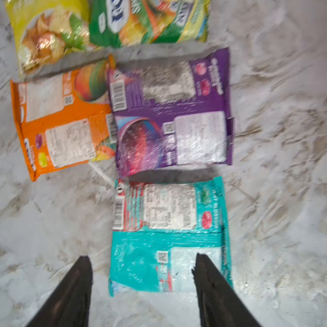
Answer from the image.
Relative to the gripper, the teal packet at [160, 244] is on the right.
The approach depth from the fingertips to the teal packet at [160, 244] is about 10.3 cm.
